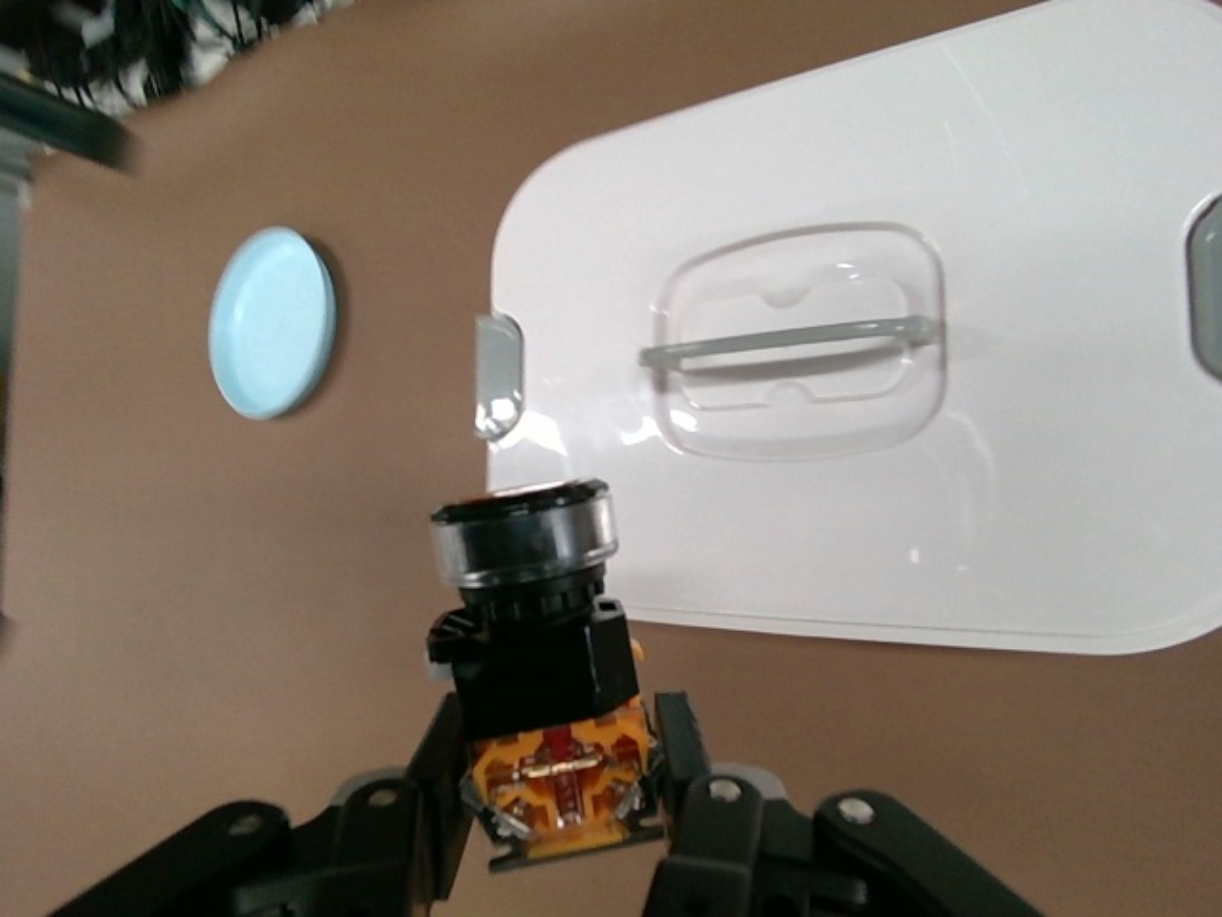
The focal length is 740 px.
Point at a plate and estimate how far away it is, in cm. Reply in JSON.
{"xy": [273, 304], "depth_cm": 71.7}
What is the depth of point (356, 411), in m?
0.661
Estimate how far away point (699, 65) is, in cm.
50.9
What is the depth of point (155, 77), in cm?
87.6
